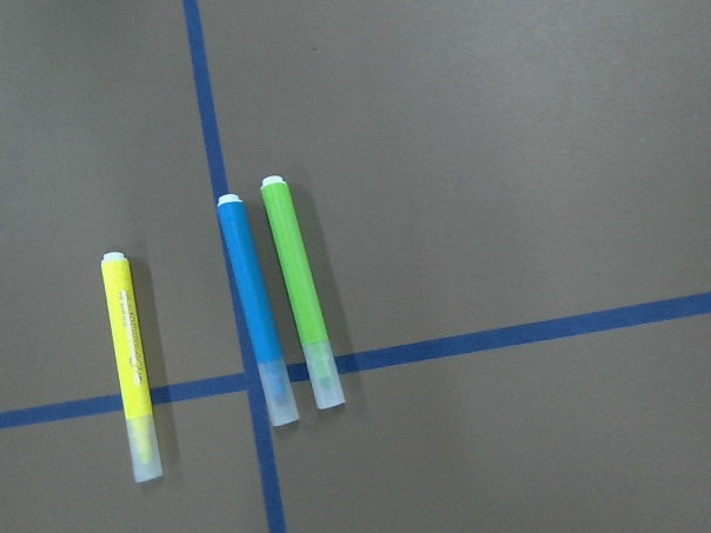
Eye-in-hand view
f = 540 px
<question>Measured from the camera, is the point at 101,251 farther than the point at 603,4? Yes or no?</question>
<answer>Yes.</answer>
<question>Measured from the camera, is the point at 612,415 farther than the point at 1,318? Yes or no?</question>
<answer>No.</answer>
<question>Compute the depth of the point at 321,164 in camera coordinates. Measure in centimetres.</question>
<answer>31.5 centimeters.</answer>
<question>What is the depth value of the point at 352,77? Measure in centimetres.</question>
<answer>31.7 centimeters.</answer>
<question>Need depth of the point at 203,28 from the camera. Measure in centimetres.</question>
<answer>34.0 centimeters.</answer>
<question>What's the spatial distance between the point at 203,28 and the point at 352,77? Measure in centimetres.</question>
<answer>10.4 centimeters.</answer>
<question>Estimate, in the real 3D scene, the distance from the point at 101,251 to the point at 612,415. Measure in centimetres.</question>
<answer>30.7 centimeters.</answer>
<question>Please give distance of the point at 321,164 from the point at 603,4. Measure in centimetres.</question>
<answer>17.6 centimeters.</answer>
